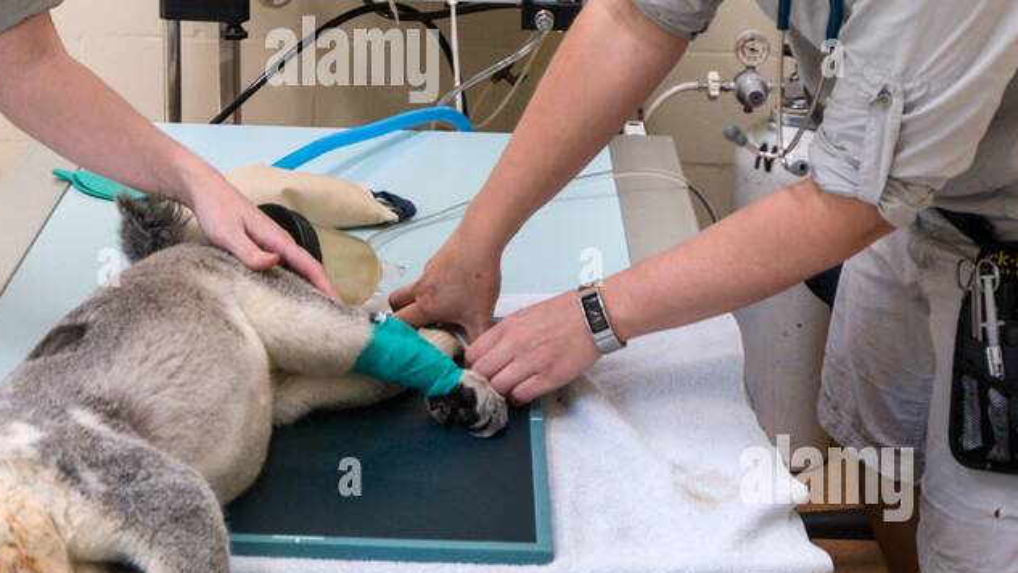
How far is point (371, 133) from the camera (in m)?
2.375
